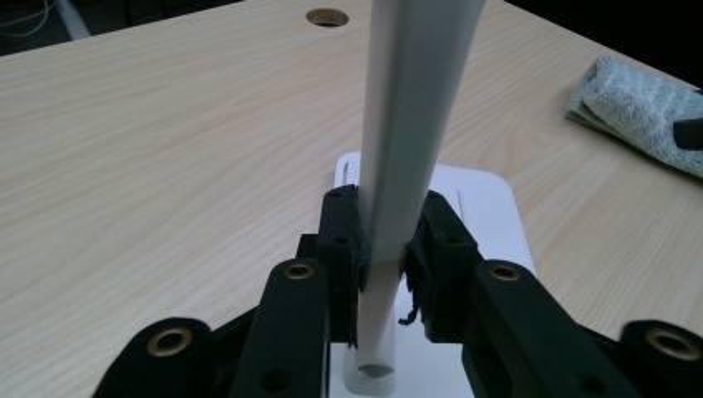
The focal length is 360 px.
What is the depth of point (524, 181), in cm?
27.0
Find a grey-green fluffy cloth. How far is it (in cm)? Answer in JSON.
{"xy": [629, 103], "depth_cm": 28.0}
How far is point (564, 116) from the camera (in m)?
0.331
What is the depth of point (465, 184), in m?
0.243
